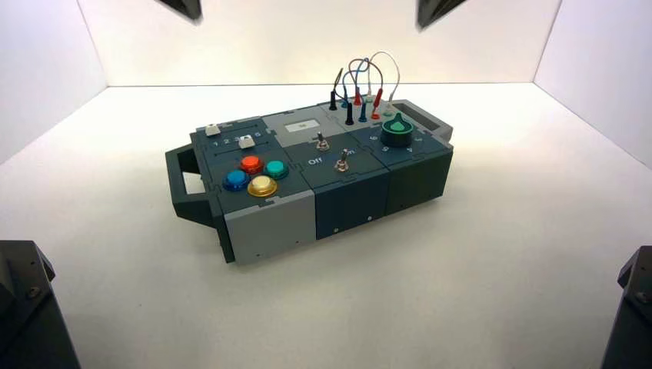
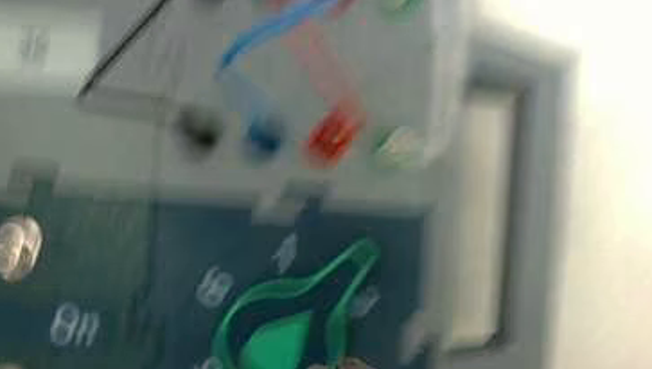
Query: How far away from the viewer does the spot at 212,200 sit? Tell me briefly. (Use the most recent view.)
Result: The camera is 0.284 m from the spot at 212,200.
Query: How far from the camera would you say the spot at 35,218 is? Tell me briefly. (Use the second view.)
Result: Maybe 0.281 m.
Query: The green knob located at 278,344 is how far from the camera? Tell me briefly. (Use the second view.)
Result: Estimated at 0.263 m.
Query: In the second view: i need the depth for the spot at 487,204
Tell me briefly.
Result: 0.298 m, roughly.
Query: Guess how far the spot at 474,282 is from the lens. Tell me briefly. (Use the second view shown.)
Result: The depth is 0.294 m.
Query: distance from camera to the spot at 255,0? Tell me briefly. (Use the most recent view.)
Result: 0.294 m.
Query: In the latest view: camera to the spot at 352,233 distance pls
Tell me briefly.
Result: 0.283 m or so.
